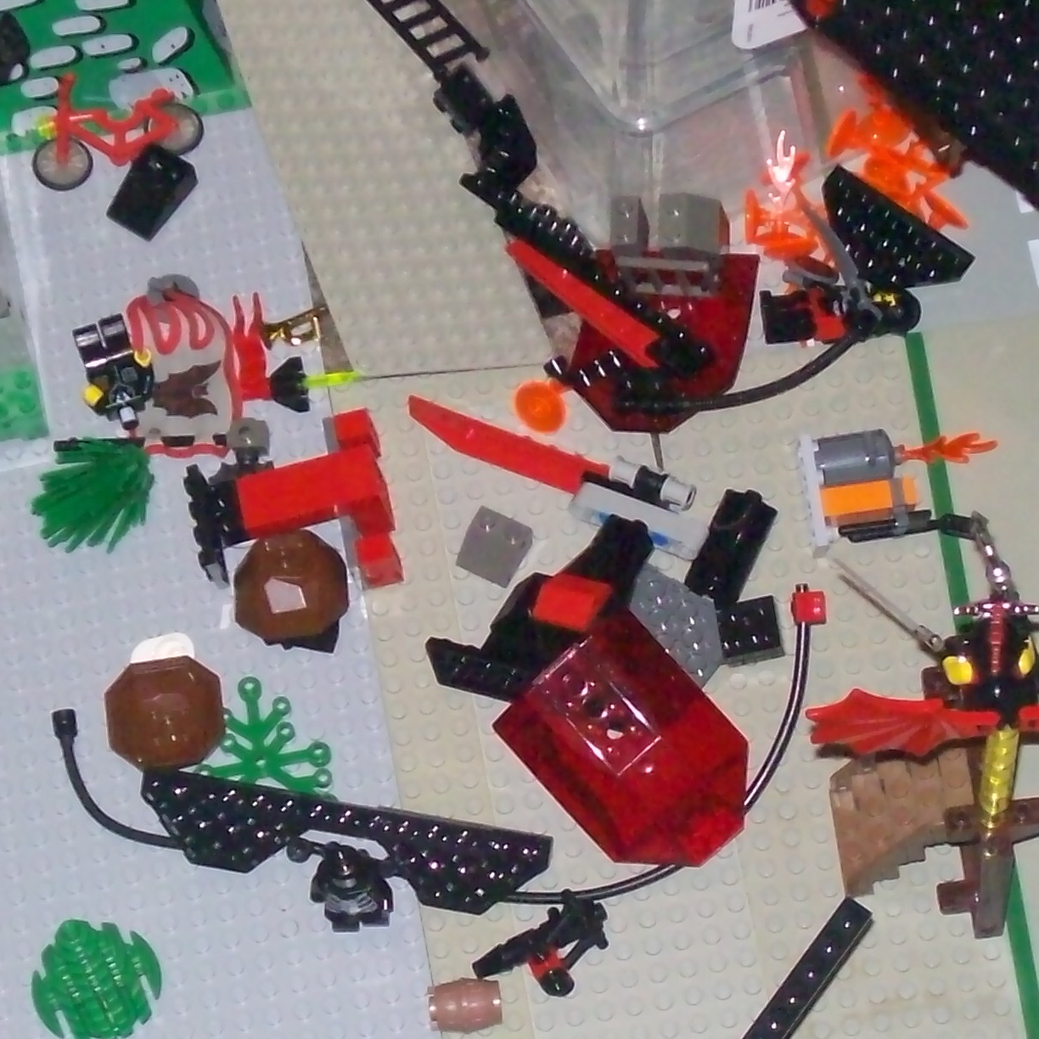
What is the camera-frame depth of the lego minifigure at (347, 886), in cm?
119.1
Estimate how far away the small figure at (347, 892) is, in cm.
119.1
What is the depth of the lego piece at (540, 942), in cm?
119.2
